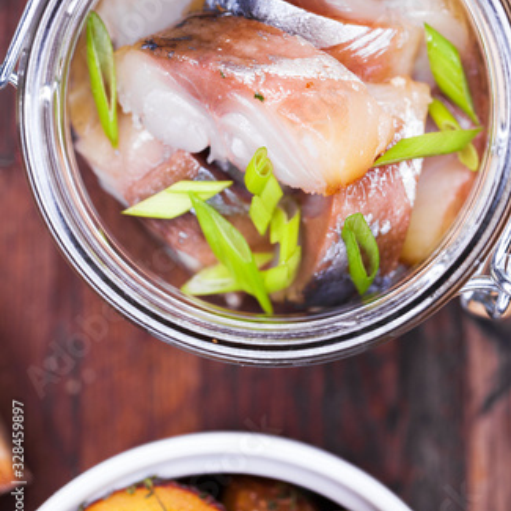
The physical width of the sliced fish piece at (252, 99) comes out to 2.5 centimeters.
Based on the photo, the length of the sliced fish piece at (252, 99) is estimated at 5.1 centimeters.
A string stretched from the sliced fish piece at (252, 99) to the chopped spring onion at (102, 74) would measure 3.1 centimeters.
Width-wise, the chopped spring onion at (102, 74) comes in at 0.5 centimeters.
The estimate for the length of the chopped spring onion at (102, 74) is 2.6 centimeters.
